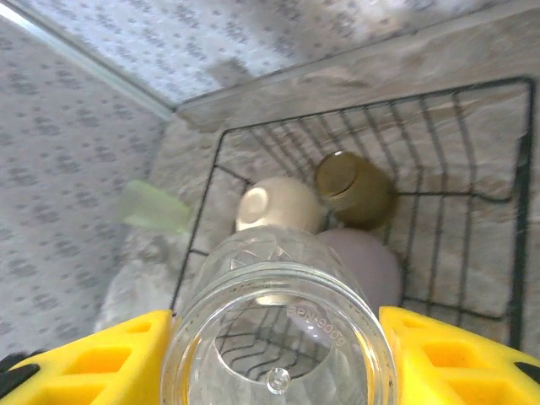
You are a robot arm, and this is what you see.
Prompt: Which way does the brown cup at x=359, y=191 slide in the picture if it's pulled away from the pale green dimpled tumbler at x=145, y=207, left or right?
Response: right

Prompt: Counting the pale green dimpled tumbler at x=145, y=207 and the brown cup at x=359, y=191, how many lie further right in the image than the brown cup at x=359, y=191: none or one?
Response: none

